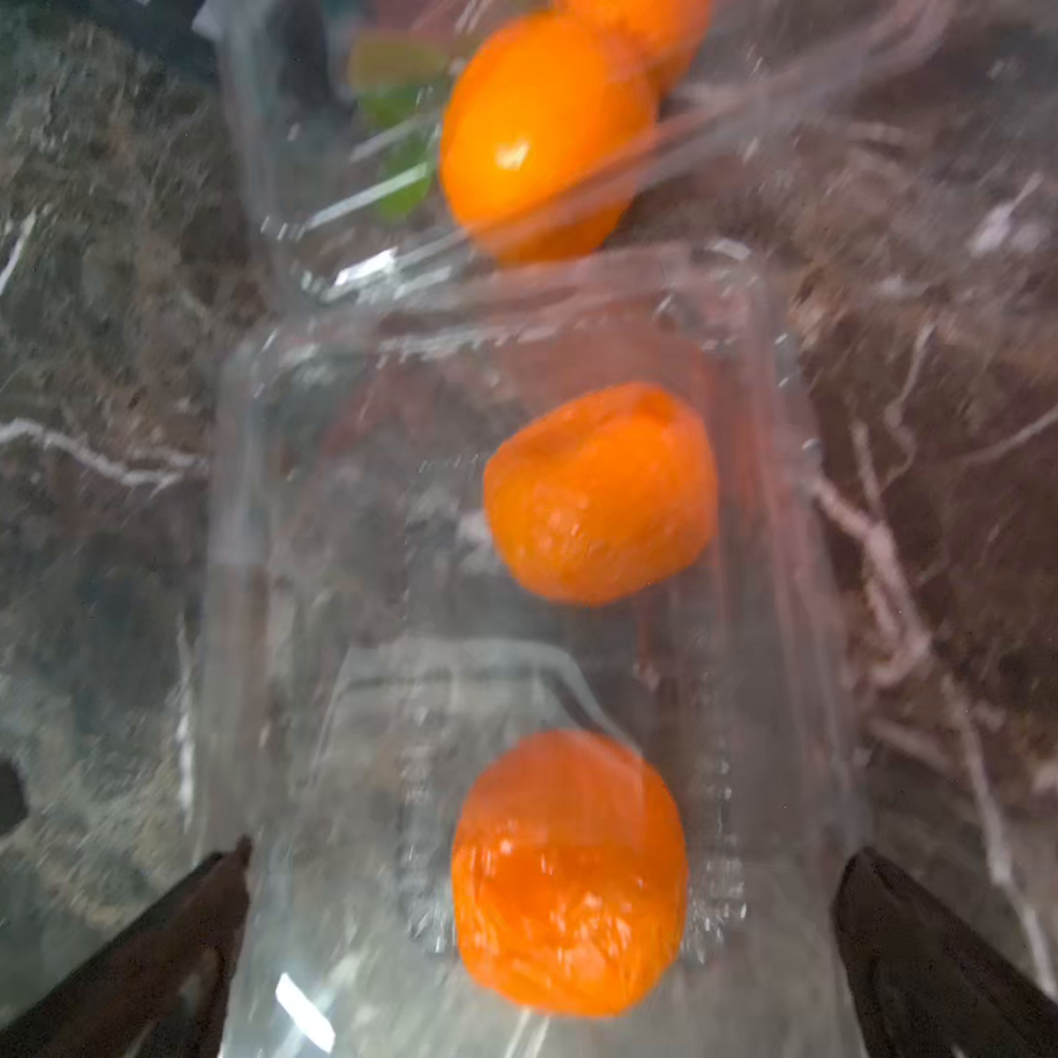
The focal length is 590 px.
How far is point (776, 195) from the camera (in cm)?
19.2
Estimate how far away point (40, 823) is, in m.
0.21
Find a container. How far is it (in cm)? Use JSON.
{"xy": [391, 663], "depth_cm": 19.2}
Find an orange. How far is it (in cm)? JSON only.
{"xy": [550, 104], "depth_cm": 14.3}
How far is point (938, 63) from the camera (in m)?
0.19
